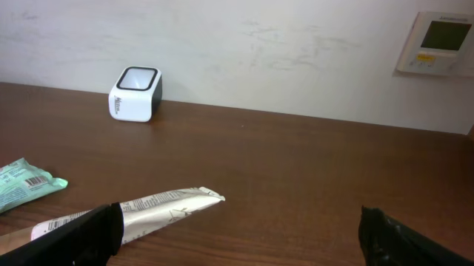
**which way to nudge the arm for the mint-green pouch, left or right**
left

**Ignoring left-right and up-down, how far ahead of the fingers along the gripper's pointing direction is the mint-green pouch? Give it in centimeters. Roughly is fine.**
17 cm

